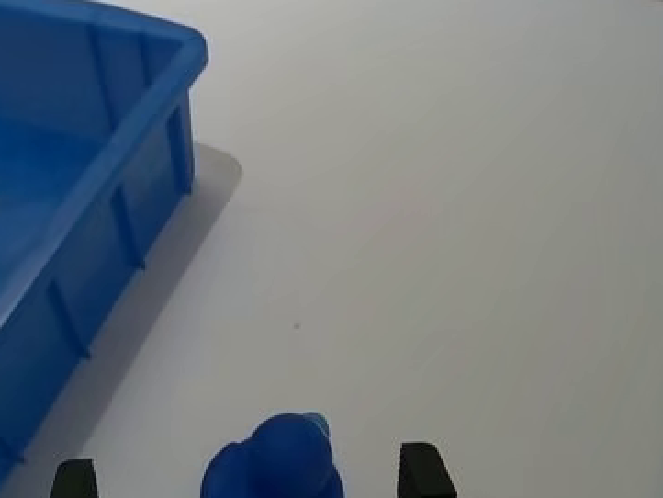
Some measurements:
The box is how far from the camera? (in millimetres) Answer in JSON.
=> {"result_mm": 296}
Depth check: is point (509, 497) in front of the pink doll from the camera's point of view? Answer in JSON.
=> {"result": null}
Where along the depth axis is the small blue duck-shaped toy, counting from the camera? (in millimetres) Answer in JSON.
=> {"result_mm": 207}
